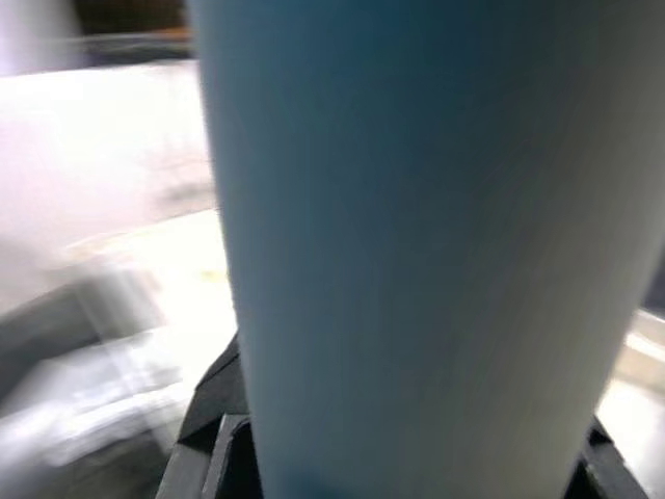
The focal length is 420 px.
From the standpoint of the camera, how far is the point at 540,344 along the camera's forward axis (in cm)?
5.2

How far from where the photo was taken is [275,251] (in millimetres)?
51

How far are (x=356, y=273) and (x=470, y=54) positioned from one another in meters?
0.025

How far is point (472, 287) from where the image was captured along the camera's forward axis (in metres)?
0.048

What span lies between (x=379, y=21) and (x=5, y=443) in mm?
355

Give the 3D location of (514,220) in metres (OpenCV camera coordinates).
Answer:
(0.019, -0.002, 0.044)

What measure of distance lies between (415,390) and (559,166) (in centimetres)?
3.2

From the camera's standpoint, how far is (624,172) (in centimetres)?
4.3

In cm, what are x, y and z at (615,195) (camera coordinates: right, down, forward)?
(2.9, -0.5, 4.4)

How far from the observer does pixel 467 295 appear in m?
0.049

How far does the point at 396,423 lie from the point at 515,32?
0.048m

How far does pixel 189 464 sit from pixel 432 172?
5.4 centimetres

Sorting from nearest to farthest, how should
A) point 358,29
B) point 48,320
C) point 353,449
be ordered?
point 358,29 → point 353,449 → point 48,320

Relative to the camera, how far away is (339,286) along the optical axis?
0.050 metres

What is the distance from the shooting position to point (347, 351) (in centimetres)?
5.3

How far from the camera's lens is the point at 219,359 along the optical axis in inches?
3.03

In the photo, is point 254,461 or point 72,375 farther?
point 72,375

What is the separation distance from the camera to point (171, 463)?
0.062 meters

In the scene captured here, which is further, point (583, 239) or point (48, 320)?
point (48, 320)

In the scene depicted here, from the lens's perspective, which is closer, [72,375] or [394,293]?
[394,293]

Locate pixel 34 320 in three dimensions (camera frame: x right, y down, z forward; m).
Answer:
(-0.275, 0.072, 0.381)

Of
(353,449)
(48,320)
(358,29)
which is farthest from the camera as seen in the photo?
(48,320)
